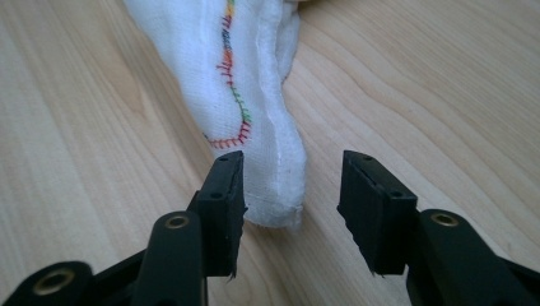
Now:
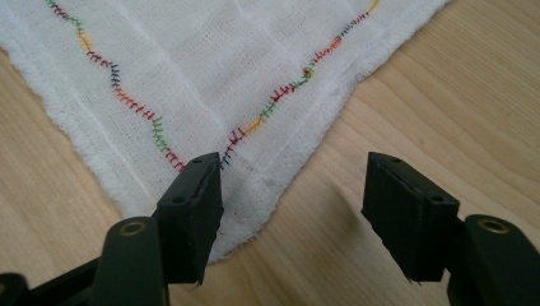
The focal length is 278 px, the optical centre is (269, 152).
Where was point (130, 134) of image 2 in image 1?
hidden
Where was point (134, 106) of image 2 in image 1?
hidden
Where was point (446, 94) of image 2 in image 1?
[536, 194]
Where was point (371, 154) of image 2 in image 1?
on the gripper
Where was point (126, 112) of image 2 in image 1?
hidden
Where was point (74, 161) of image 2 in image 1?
hidden
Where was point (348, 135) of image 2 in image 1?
hidden
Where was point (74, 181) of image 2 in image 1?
hidden
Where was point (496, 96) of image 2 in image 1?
out of view
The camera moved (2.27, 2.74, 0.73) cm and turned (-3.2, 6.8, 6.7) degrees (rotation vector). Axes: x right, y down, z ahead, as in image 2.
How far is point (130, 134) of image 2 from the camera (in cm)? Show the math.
In image 1: hidden, so can't triangulate
Depth by eye ≈ 11.6 cm
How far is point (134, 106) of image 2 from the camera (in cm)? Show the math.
In image 1: hidden, so can't triangulate
Depth by eye ≈ 12.1 cm
